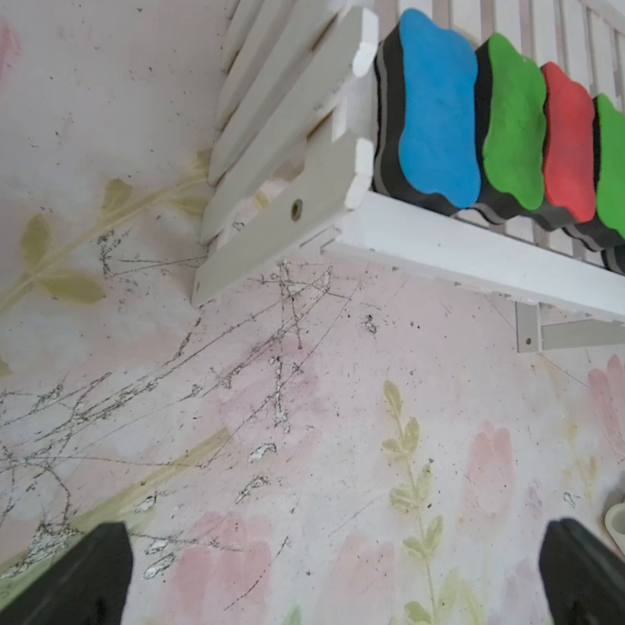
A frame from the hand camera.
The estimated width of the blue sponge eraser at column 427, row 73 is 4 centimeters.
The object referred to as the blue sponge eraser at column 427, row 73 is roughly 7 centimeters long.
